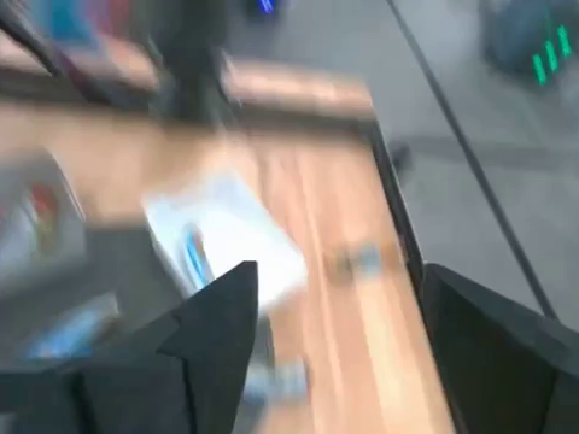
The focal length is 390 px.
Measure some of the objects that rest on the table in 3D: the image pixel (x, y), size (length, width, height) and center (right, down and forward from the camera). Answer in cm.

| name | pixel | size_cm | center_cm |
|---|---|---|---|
| small blue object | [368, 259] | [4.3, 4.2, 1.5] | [12.8, 7.2, 62.3] |

